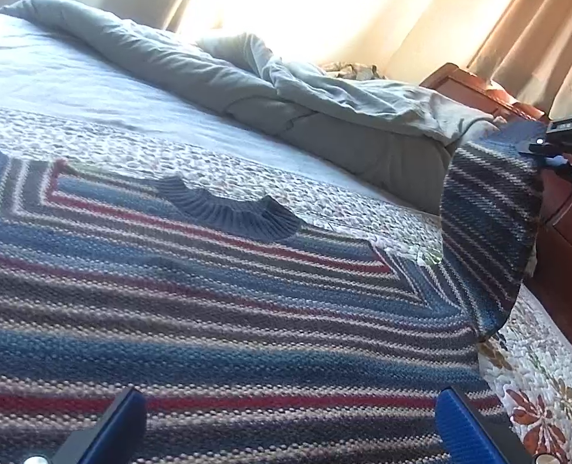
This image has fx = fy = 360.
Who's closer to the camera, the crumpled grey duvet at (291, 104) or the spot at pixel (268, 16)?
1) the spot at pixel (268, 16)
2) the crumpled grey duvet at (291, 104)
2
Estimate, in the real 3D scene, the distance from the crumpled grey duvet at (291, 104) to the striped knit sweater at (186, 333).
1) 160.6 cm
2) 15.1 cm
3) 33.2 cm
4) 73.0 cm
4
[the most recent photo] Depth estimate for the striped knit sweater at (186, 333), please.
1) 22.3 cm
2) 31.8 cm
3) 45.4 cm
1
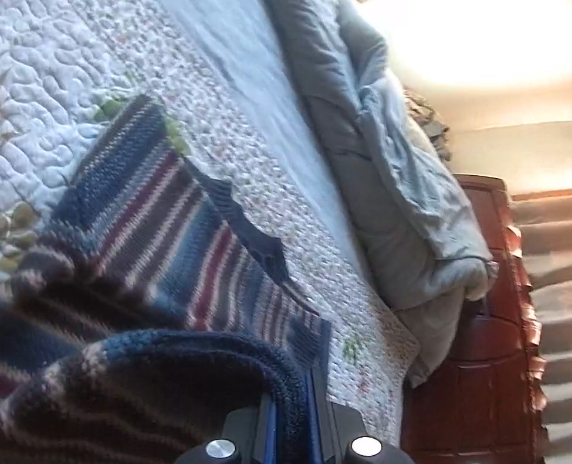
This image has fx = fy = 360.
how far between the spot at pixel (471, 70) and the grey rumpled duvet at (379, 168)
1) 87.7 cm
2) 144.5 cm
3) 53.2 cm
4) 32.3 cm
2
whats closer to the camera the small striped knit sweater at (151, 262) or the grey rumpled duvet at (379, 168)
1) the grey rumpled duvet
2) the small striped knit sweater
2
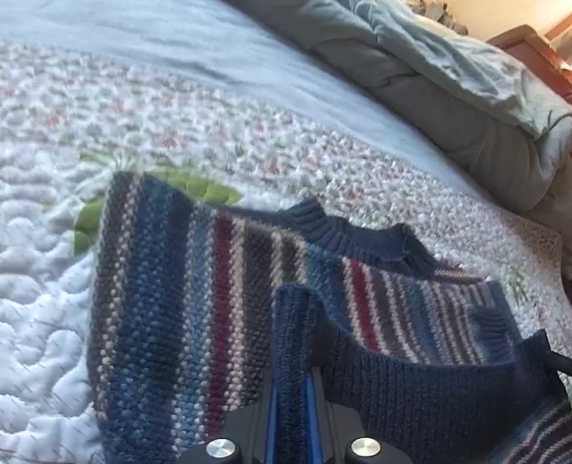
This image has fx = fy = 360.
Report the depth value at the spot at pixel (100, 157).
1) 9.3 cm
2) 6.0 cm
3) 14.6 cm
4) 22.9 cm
4
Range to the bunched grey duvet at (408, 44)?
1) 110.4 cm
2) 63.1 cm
2
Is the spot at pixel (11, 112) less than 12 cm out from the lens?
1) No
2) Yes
1
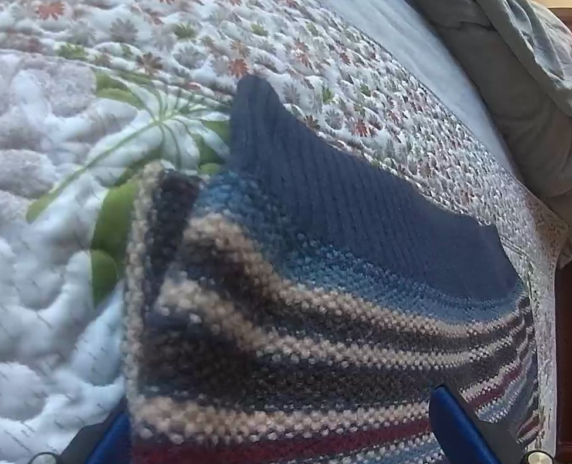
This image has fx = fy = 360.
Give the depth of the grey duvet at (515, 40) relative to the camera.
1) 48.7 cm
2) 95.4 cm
1
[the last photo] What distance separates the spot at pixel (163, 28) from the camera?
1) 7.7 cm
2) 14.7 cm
2
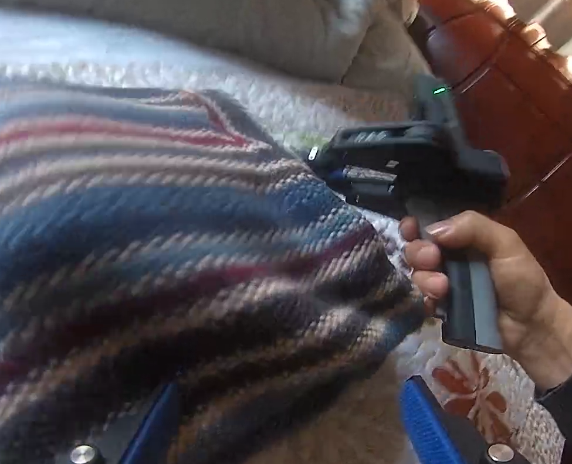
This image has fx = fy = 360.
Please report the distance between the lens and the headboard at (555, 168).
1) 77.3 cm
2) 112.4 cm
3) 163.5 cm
1
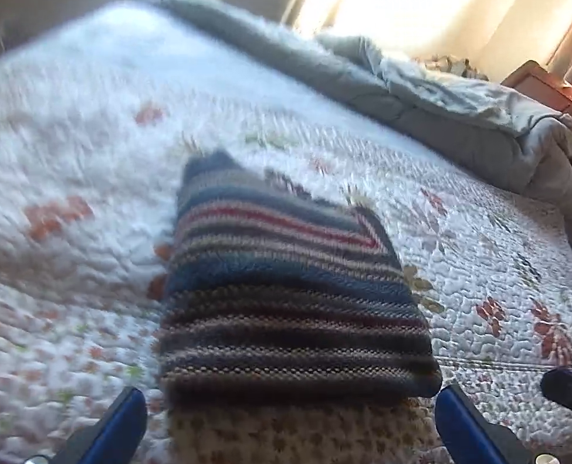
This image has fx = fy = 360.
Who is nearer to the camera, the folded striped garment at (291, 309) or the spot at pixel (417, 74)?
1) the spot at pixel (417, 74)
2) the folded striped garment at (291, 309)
2
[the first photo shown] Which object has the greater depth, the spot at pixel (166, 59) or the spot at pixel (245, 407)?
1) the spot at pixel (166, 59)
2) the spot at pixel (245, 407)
1
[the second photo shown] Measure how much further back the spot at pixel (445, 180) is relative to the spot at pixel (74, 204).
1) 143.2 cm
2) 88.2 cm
2
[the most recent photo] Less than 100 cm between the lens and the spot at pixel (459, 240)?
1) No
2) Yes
2
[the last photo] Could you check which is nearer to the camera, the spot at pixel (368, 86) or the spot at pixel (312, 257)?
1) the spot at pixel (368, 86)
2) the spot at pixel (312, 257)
2
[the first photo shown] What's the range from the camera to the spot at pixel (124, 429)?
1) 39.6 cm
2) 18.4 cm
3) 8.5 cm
3
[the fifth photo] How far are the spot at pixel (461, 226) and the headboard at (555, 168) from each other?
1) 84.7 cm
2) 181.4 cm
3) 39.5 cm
1
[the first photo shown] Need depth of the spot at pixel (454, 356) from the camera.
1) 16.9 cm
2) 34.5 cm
2
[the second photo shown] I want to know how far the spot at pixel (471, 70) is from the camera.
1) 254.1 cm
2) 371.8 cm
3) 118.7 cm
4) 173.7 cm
4
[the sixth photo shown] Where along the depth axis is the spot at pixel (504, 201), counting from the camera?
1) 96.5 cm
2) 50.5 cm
1
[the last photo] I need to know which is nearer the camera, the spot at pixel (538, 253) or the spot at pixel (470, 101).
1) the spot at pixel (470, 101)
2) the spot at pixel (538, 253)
2
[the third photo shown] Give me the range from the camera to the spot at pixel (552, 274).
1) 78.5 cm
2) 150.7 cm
1
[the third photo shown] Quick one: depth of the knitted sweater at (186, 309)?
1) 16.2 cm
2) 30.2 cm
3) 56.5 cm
1
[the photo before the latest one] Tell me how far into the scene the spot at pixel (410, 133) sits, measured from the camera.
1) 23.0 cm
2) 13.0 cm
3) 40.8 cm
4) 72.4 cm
1
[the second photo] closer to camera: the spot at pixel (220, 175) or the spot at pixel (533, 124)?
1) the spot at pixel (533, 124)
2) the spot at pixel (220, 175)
2
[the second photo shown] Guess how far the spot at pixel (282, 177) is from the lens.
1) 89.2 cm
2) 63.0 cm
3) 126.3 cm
2
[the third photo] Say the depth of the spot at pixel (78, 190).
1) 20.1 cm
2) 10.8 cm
1
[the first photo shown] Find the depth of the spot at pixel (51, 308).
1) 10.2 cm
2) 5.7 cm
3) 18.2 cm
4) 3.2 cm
3
